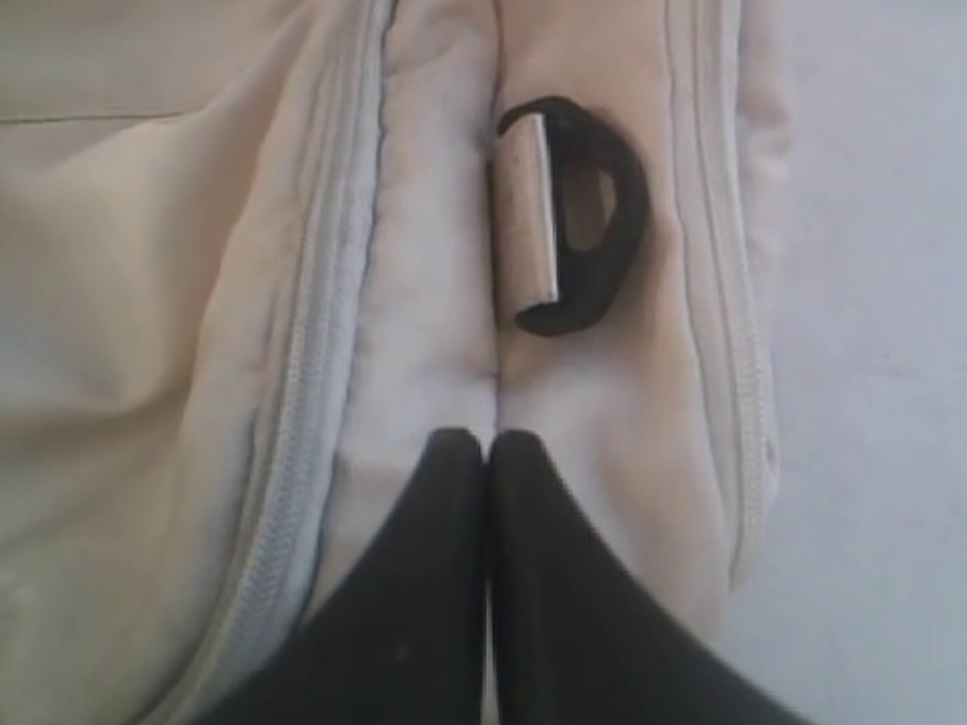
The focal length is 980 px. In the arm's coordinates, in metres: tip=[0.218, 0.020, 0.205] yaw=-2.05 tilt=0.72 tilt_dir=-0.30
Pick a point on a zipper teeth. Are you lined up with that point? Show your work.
Zipper teeth: at (749, 411)
Where the gripper would land if lowered vertically: (566, 576)
Gap right in the image ≈ 0.041 m
Gap up in the image ≈ 0.023 m
Image right, in the arm's axes = (cos(yaw), sin(yaw)) = (cos(-2.05), sin(-2.05)) = (-0.461, -0.887)
Image up, in the arm's axes = (-sin(yaw), cos(yaw)) = (0.887, -0.461)
Move = gap right × image right + gap up × image up = 0.041 × (-0.461, -0.887) + 0.023 × (0.887, -0.461) = (0.001, -0.047) m
New position = tip + move = (0.218, 0.020) + (0.001, -0.047) = (0.219, -0.027) m
Distance to move = √(0.001² + (-0.047)²) = 0.047 m
Lined up (within 0.02 m)? 0.047 ≥ 0.02, so no
